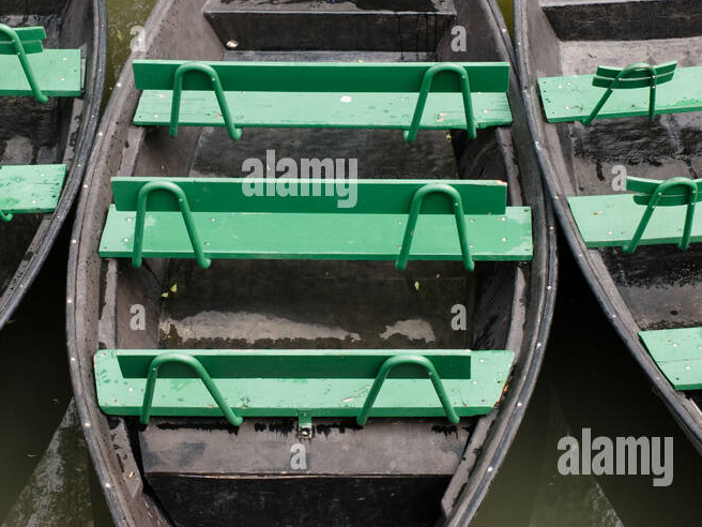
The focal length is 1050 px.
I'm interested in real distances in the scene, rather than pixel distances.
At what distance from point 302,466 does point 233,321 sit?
3.95 feet

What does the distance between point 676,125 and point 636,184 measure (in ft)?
6.32

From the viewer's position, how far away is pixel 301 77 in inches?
232

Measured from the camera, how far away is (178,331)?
5.62 meters

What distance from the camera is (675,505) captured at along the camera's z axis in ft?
17.5

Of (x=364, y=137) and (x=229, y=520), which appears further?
(x=364, y=137)

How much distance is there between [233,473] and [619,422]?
220 cm

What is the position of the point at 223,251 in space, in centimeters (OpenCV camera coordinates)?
(-64, -6, 522)

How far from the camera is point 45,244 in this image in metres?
5.31

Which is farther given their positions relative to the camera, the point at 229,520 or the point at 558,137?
the point at 558,137

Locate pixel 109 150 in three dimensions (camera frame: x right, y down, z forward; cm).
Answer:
(-133, -62, 570)

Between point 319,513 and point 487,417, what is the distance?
87 centimetres

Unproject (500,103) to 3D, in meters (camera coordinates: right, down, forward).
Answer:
(0.84, -0.90, 5.94)

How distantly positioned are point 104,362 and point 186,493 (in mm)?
699

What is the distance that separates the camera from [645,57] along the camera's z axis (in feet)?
23.5

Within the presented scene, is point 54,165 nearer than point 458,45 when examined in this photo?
Yes

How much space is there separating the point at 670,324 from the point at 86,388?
3.00m

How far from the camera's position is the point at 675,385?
4.84 meters

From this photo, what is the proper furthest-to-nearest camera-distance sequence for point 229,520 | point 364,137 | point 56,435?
point 364,137 > point 56,435 > point 229,520

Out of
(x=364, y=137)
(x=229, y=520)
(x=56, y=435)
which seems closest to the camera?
(x=229, y=520)

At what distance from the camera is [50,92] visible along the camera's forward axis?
20.2 ft

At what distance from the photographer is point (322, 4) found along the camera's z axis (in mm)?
7400

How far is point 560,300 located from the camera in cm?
614
